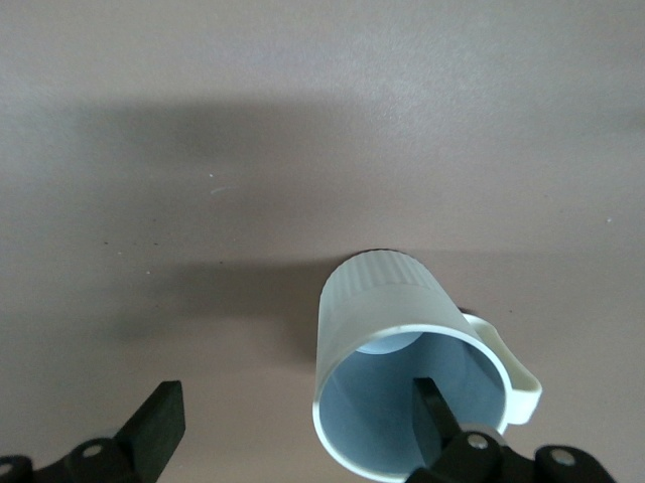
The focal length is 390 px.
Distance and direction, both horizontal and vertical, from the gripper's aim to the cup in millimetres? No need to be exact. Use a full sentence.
The sideways and vertical offset from the gripper's axis to the cup is 37 millimetres to the right and 29 millimetres up.
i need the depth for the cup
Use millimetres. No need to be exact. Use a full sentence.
In this image, the depth of the cup is roughly 148 millimetres.
